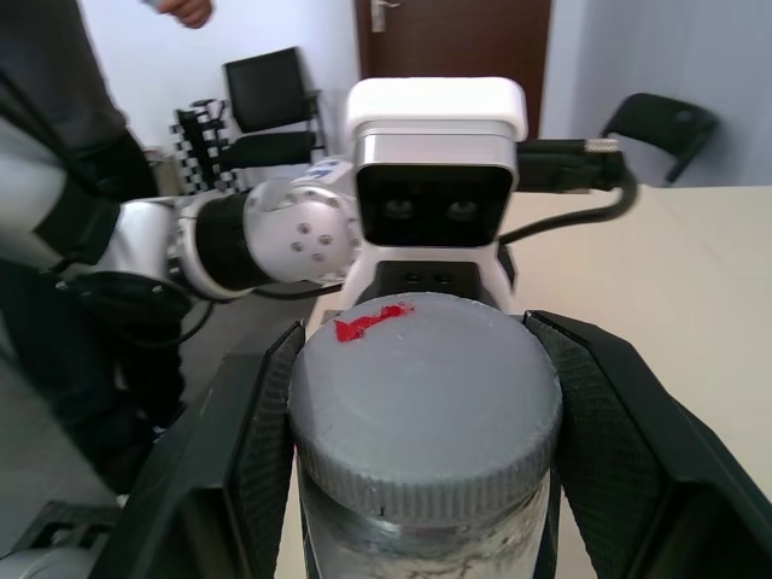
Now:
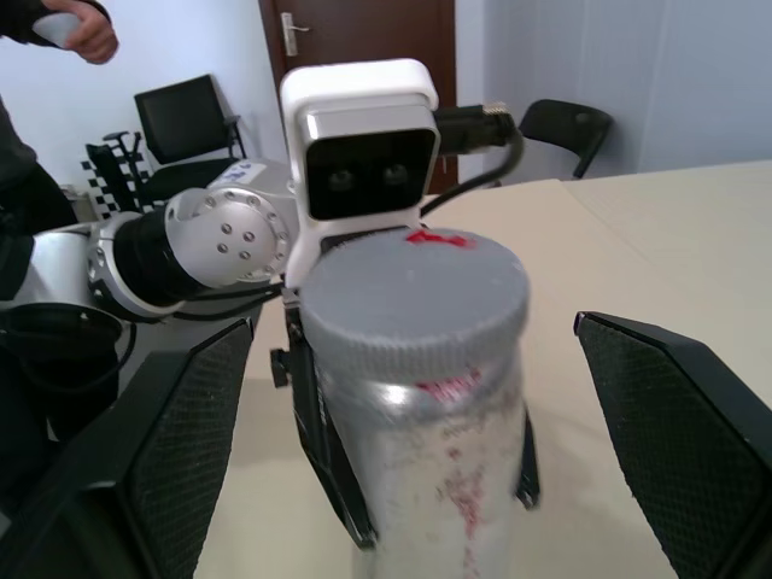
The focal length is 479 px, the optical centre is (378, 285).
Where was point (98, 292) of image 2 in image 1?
[175, 269]
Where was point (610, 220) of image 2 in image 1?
[707, 238]
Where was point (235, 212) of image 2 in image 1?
[314, 212]
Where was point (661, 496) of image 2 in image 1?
on the gripper
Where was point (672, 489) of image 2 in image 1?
on the gripper
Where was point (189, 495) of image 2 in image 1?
on the gripper
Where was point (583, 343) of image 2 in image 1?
on the gripper
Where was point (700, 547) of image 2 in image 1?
on the gripper
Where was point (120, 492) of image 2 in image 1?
on the gripper
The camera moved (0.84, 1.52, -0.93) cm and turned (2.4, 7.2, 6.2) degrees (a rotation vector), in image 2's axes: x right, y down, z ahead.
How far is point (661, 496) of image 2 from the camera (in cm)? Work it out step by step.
Match in image 1: it moves with the camera, so can't triangulate
Depth by eye ~ 7.4 cm
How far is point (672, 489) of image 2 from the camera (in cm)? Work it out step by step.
Match in image 1: it moves with the camera, so can't triangulate
Depth by eye ~ 7.1 cm
